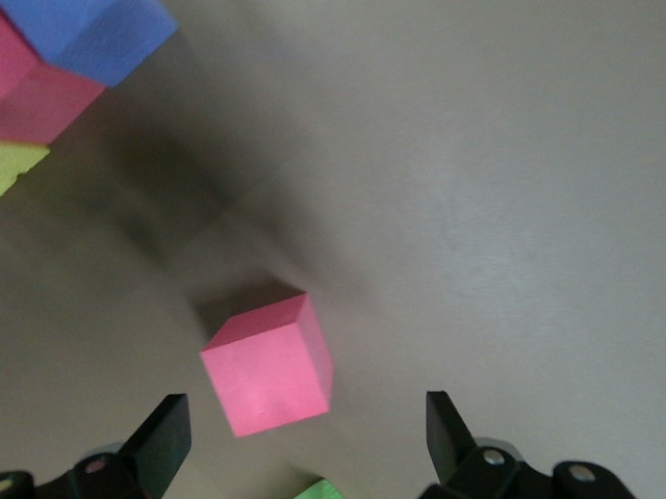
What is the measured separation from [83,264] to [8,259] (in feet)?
0.18

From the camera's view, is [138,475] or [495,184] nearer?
[138,475]

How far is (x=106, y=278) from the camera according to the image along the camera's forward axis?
11.21 inches

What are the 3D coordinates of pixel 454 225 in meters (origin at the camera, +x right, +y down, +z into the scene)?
(0.079, -0.018, 0.270)

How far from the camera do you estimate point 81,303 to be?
28.9 cm

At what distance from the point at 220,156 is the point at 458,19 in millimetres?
173

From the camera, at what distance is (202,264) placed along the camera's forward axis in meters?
0.28

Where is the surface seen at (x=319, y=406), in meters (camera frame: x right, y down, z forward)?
(-0.009, 0.090, 0.233)

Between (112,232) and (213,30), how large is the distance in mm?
151

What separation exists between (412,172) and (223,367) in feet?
0.55

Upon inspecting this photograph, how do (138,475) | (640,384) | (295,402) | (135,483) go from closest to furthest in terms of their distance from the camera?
(135,483) → (138,475) → (295,402) → (640,384)

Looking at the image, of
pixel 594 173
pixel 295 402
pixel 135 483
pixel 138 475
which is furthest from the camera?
pixel 594 173

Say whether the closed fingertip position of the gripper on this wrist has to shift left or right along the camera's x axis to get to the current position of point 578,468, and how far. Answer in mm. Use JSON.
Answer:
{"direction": "right", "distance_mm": 70}

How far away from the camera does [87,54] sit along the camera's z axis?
219 mm

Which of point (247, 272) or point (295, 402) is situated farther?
point (247, 272)

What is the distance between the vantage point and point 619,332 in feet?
0.92

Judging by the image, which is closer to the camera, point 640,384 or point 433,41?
point 433,41

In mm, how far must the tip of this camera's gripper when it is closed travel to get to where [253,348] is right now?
72

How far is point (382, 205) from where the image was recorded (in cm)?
26.9

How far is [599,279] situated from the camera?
27.3 centimetres

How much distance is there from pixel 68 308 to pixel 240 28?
0.753ft

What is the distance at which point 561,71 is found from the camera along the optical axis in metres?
0.25

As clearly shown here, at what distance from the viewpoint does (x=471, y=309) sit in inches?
11.03

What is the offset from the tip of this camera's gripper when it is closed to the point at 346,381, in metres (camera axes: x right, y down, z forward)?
(0.018, 0.035, 0.129)

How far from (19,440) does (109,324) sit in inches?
4.98

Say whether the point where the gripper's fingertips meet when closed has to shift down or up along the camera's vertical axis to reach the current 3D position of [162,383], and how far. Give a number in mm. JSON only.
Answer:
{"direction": "down", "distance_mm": 39}

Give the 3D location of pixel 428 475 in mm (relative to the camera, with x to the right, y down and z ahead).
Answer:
(71, 172, 306)
